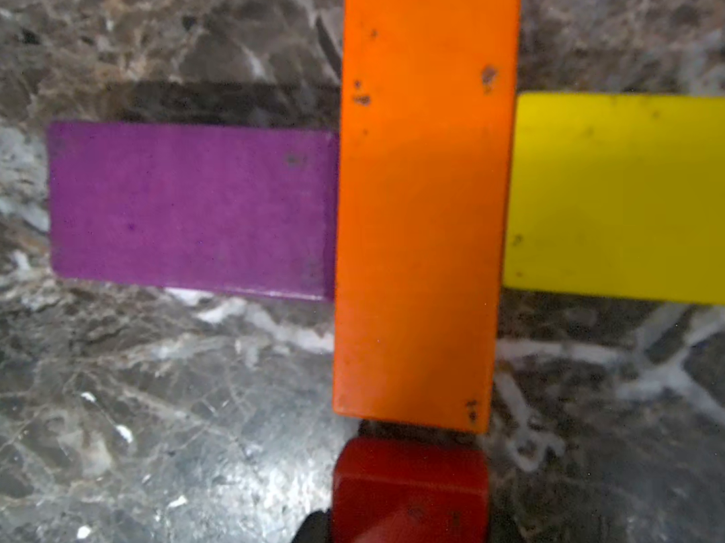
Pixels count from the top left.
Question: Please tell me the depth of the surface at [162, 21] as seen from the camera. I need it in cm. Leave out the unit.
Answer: 10.0

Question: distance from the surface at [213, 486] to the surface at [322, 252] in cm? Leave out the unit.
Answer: 6.4

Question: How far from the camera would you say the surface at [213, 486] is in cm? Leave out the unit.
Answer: 11.0

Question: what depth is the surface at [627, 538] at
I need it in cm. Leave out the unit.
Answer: 8.8

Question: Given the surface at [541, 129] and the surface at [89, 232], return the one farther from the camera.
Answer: surface at [89, 232]

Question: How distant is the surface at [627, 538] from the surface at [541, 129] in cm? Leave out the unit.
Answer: 7.9

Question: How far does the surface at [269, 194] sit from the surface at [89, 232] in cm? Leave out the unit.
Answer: 3.8

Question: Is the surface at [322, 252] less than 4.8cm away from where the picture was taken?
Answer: no

